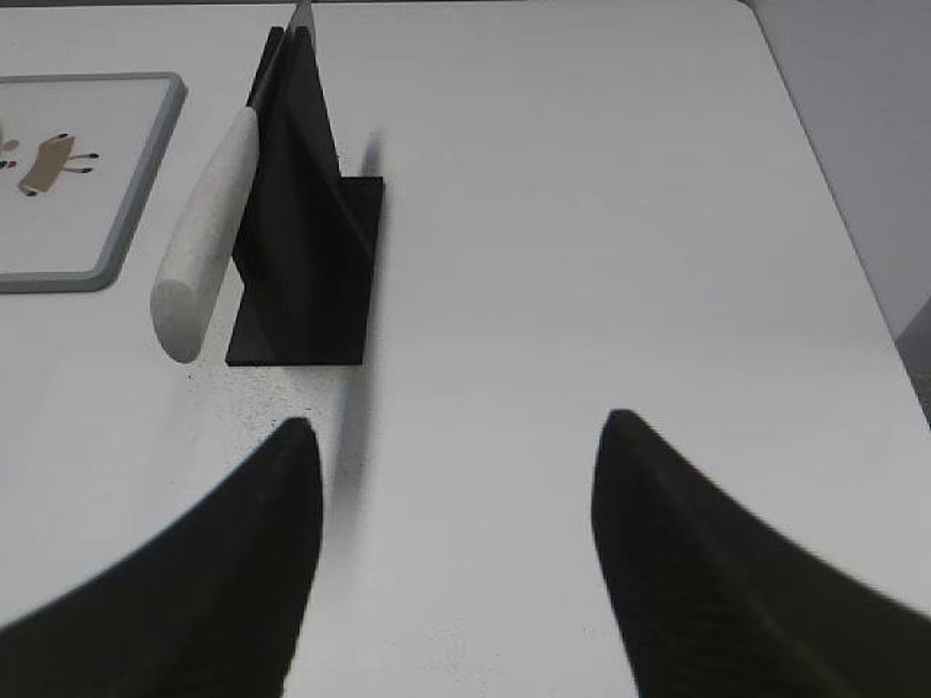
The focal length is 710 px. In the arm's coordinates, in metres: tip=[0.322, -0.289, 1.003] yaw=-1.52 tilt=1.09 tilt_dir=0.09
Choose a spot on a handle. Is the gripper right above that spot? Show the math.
Handle: at (207, 233)
Where the gripper would land: below the picture
Error right in the picture ≈ -0.101 m
Error up in the picture ≈ 0.143 m
Picture right, in the arm's axes = (cos(yaw), sin(yaw)) = (cos(-1.52), sin(-1.52)) = (0.051, -0.999)
Picture up, in the arm's axes = (-sin(yaw), cos(yaw)) = (0.999, 0.051)
Move = error right × picture right + error up × picture up = -0.101 × (0.051, -0.999) + 0.143 × (0.999, 0.051) = (0.138, 0.108) m
Goal = tip + move = (0.322, -0.289) + (0.138, 0.108) = (0.460, -0.181) m
Distance to move = √(0.138² + 0.108²) = 0.175 m
Lined up (within 0.02 m)? 0.175 ≥ 0.02, so no
